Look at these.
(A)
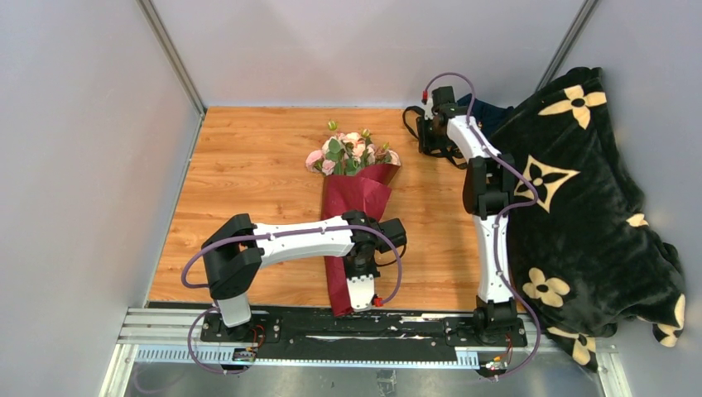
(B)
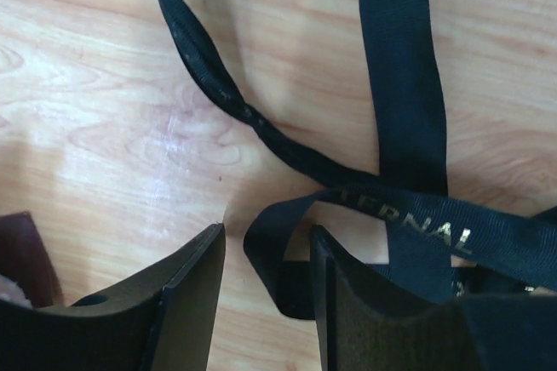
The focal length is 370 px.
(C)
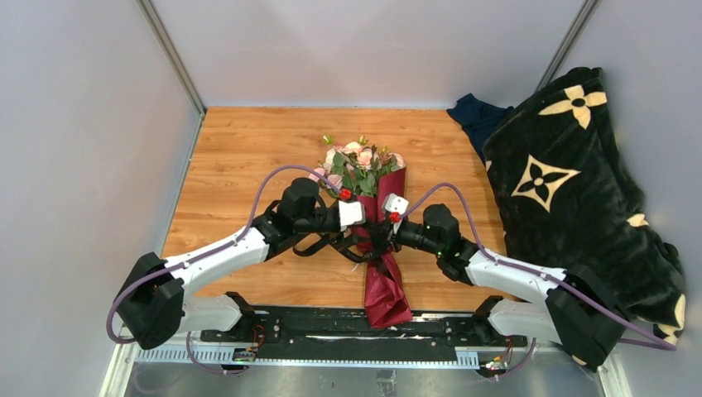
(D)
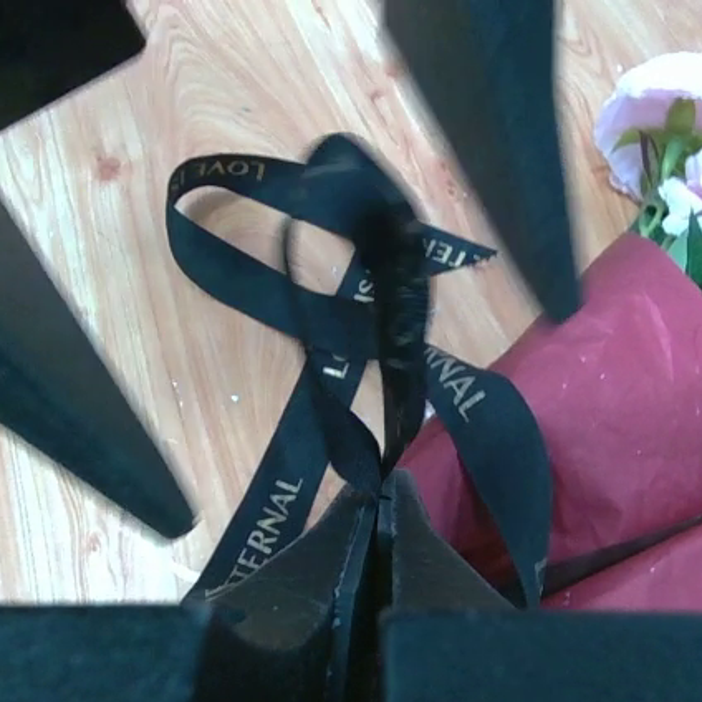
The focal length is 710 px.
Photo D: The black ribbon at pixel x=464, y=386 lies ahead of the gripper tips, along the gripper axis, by 57 millimeters.
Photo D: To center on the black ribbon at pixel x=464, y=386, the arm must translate right.
